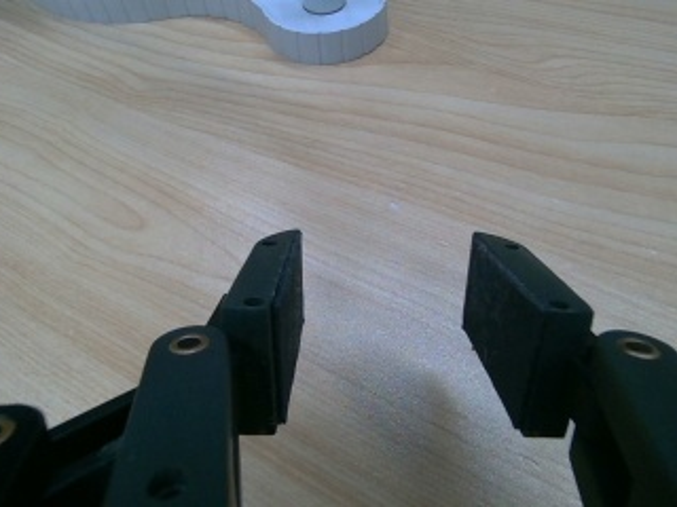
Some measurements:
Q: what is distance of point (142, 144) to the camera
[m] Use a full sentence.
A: The range from the camera to point (142, 144) is 0.18m.
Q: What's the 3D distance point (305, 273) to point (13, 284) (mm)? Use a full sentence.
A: Going straight from point (305, 273) to point (13, 284) covers 93mm.
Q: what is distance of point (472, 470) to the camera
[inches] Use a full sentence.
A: Point (472, 470) lies at roughly 4in from the camera.
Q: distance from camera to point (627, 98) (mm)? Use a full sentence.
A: In this image, the depth of point (627, 98) is roughly 183mm.
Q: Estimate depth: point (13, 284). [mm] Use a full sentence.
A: The range from the camera to point (13, 284) is 147mm.
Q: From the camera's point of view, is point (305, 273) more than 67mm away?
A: yes
